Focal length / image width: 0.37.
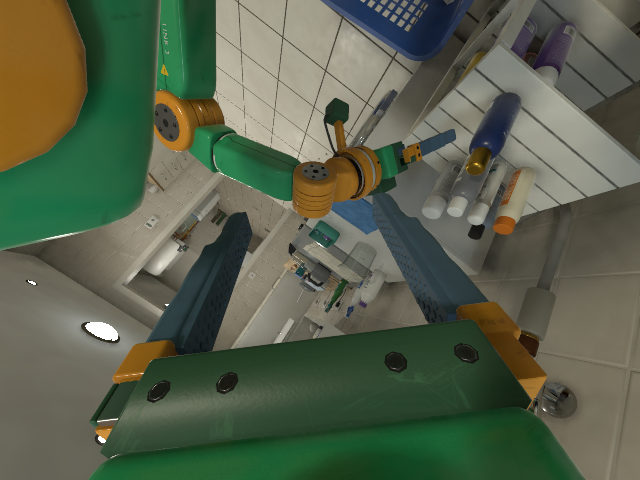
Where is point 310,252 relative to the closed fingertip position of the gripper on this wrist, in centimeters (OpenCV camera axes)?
(-5.9, 10.2, 157.4)

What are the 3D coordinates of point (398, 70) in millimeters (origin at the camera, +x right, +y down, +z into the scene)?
(398, -860, 1290)

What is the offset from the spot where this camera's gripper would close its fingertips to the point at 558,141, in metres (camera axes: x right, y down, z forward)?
(0.451, -0.167, 0.308)

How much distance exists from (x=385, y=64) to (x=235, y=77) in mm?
1302

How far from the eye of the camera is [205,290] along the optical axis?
3.95 inches

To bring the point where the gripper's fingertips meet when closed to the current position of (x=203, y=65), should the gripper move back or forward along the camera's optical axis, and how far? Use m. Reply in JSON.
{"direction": "forward", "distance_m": 0.134}

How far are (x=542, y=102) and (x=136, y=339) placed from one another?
10.840ft

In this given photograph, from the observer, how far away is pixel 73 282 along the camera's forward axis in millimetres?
2893

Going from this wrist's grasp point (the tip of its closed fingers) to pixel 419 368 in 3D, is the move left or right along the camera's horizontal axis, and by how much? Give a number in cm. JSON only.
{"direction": "right", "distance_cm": 2.7}

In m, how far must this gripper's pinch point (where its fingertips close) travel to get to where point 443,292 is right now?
0.10

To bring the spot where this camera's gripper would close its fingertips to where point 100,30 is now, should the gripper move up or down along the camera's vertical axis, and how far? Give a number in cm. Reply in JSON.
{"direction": "up", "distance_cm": 3.2}

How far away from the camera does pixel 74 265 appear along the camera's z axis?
298.1cm

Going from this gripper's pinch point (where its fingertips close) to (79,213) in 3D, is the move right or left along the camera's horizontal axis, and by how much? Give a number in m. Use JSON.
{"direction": "left", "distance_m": 0.066}

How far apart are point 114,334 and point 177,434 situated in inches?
115.45

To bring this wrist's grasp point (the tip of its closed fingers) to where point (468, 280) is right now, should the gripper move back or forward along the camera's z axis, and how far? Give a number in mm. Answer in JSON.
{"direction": "back", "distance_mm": 80}

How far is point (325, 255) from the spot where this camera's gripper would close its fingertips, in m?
1.44

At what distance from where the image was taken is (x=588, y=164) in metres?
0.48

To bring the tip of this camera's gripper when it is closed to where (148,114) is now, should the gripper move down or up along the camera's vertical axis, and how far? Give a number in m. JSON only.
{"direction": "up", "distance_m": 0.023}

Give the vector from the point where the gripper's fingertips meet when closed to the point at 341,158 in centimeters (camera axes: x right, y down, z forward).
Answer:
(3.3, -8.5, 15.0)

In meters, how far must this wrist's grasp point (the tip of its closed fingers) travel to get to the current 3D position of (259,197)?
4.13
